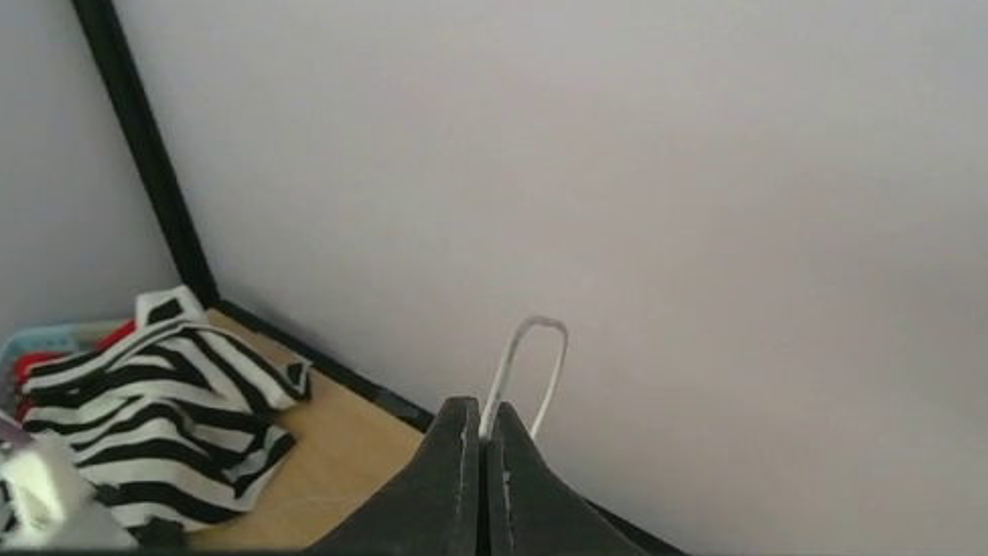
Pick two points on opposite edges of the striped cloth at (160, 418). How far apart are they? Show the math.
Actual span ≈ 25.0 cm
Endpoints: (47, 363), (270, 472)
Span in pixels = √((270 - 47)² + (472 - 363)²) = 248 px
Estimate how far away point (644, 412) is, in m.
0.641
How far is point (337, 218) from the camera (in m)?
0.758
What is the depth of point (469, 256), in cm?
66.5
